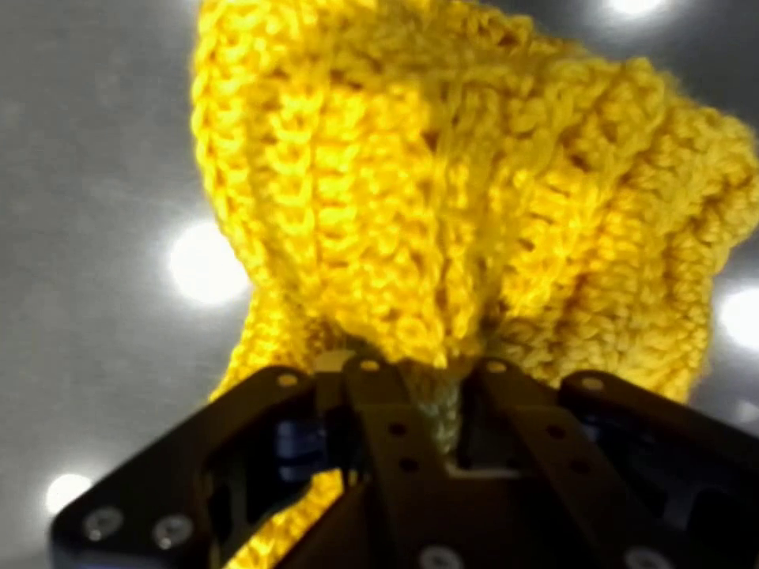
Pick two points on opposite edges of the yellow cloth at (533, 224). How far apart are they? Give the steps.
Physical size ≈ 13.0 cm
Edge pixels: (220, 224), (755, 224)
Size in the image = 755 - 220 = 535 px
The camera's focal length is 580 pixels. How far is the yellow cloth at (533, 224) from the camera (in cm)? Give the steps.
Depth = focal length · physical size / size in the image = 580 · 13.0 / 535 = 14.1 cm
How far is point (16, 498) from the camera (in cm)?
21.4
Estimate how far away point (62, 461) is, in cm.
20.9
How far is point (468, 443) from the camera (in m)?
0.128
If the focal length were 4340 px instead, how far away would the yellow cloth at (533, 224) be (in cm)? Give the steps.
Depth = focal length · physical size / size in the image = 4340 · 13.0 / 535 = 105.5 cm
